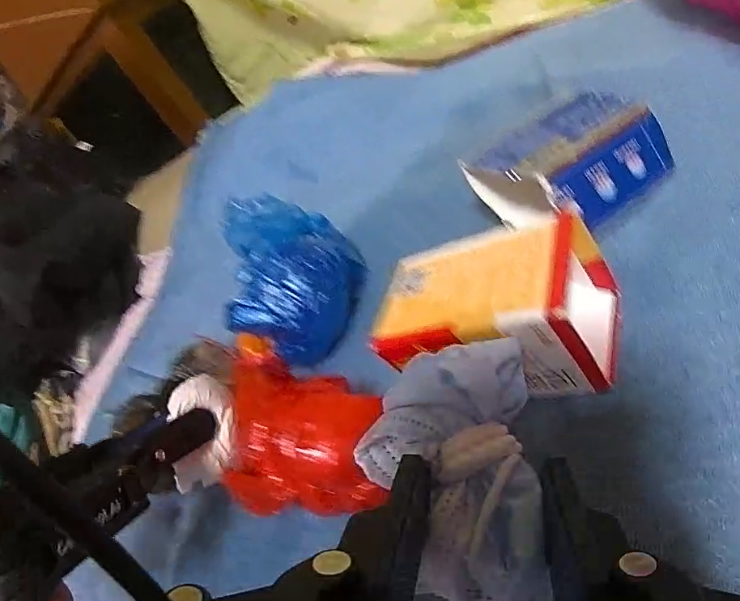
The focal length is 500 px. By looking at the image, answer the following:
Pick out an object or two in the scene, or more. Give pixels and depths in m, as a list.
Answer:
- yellow carton (495,285): 0.165 m
- crumpled pale tissue wad (470,439): 0.120 m
- blue-white box (592,156): 0.208 m

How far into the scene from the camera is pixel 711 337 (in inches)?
5.99

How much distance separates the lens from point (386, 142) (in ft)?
1.577

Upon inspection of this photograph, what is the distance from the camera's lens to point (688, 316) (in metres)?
0.164

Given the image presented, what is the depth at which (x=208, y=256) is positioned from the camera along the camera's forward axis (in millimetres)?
558

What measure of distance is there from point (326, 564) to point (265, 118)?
616 mm

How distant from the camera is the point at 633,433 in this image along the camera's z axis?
0.149m

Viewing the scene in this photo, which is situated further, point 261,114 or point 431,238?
point 261,114

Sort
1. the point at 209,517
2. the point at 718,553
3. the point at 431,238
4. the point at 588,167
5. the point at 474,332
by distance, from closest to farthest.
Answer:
1. the point at 718,553
2. the point at 474,332
3. the point at 588,167
4. the point at 209,517
5. the point at 431,238

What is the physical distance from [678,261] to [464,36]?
1.834 ft

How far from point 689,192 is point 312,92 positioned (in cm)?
50.4

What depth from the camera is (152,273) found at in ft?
2.320

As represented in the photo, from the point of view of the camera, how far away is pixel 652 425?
0.147 m

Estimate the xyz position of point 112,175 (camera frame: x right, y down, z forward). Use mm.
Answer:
(-539, -258, 900)

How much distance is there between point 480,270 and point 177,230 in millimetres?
571

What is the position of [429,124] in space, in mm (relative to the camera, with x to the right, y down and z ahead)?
(50, -166, 445)

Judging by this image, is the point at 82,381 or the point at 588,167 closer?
the point at 588,167

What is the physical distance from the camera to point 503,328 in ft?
0.502
